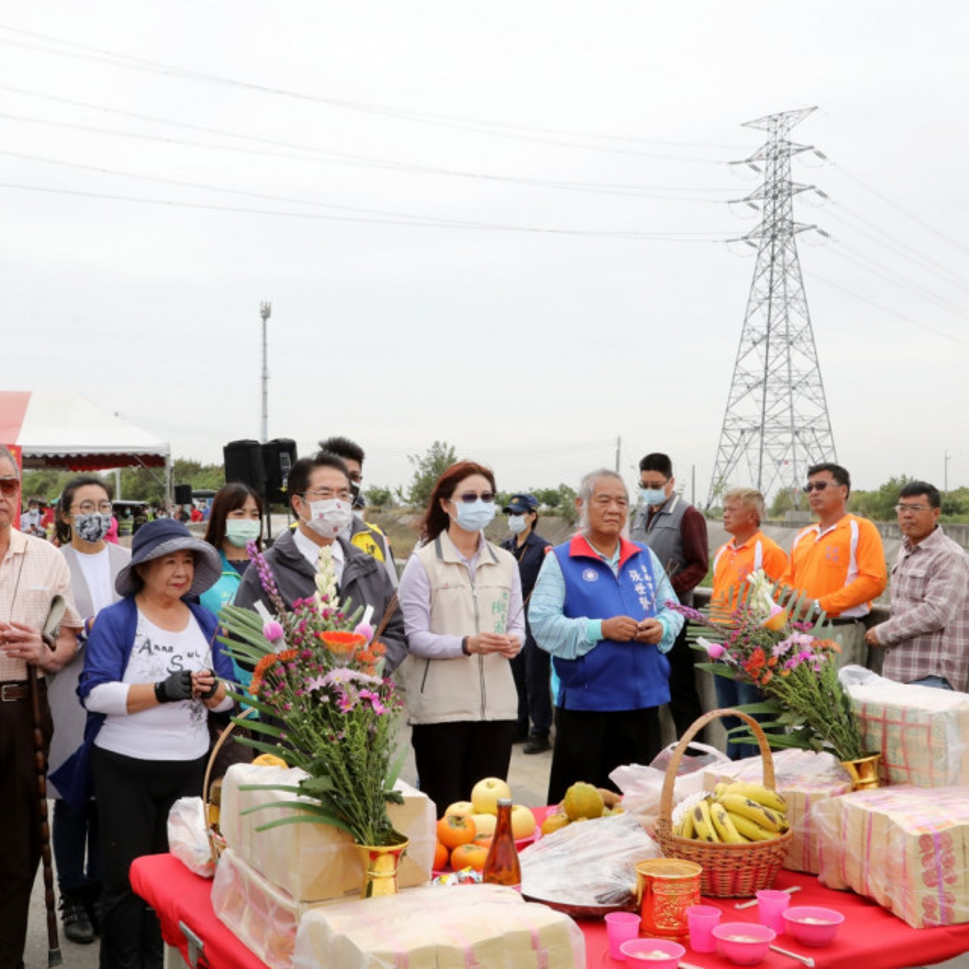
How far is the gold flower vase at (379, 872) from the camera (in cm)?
213.9
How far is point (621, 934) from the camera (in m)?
2.32
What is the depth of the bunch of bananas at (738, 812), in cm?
266.6
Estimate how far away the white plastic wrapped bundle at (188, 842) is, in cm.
292.7
